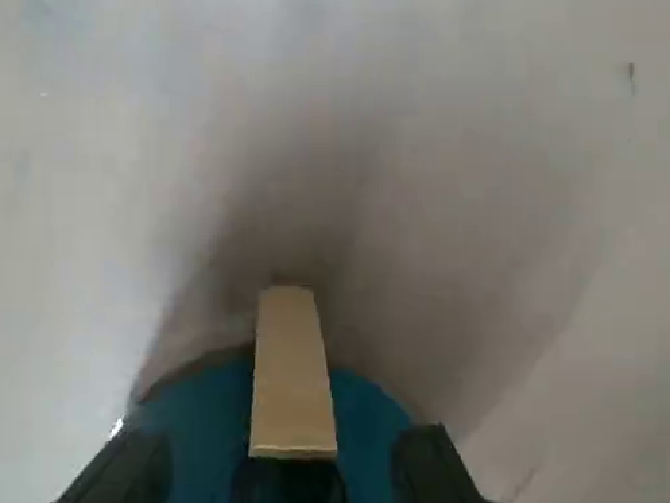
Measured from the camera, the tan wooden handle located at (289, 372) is 23.0 centimeters away.
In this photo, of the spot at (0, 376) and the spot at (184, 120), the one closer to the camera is the spot at (184, 120).
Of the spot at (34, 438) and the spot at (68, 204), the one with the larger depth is the spot at (34, 438).
